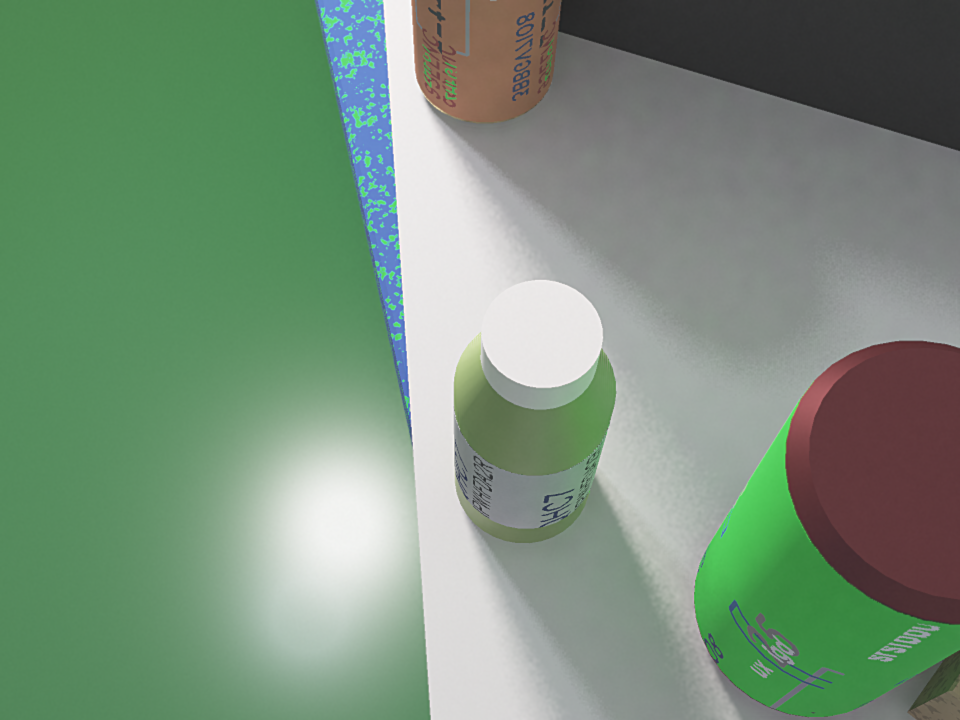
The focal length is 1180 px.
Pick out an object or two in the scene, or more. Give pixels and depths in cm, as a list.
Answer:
- bottle (531, 412): 29.9 cm

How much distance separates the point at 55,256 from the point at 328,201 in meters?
0.318

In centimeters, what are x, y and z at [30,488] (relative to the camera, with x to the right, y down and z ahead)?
(-46.9, 13.4, 123.2)

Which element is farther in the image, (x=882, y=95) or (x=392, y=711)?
(x=392, y=711)

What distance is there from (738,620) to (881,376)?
0.087 m

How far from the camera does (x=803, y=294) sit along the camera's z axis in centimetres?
41.4

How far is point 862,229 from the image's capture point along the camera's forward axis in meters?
0.427

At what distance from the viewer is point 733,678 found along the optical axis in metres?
0.347

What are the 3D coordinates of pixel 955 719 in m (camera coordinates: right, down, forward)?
(0.133, 0.101, 0.331)

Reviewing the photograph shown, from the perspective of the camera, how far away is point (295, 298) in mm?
1337

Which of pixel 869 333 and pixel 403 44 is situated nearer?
pixel 869 333

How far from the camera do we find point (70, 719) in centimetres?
113.0

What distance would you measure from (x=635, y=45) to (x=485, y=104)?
70 millimetres

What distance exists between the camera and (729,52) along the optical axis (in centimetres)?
44.2

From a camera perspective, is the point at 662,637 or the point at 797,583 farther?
the point at 662,637

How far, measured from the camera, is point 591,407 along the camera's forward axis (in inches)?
12.05

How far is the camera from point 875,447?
0.844 feet

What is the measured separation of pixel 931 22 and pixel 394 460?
0.916 meters
